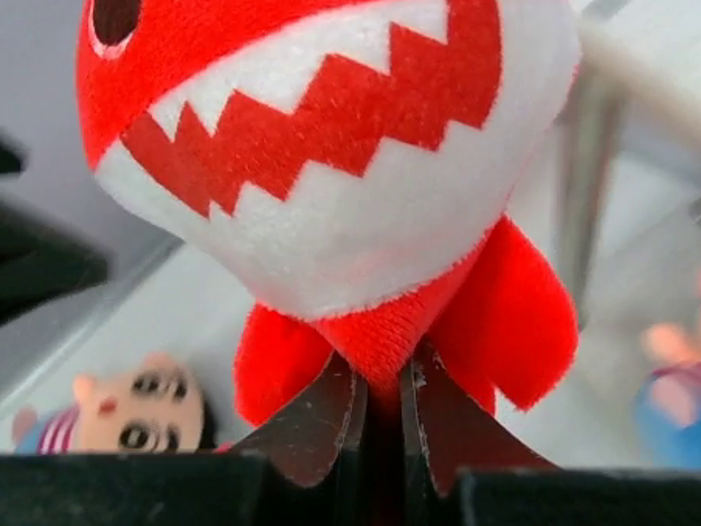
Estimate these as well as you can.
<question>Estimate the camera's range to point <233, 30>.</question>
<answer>9.0 centimetres</answer>
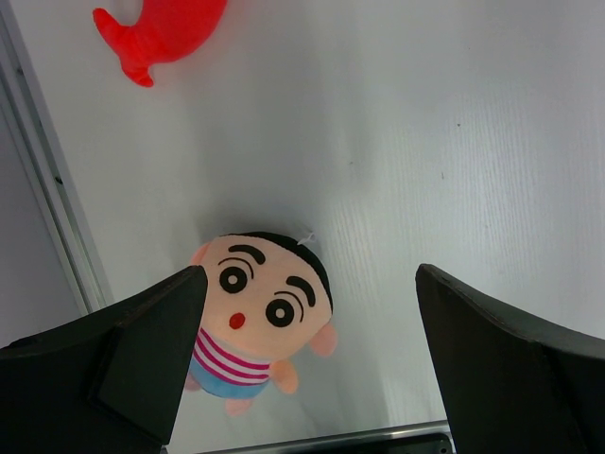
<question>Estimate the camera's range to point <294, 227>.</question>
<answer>36.0 centimetres</answer>
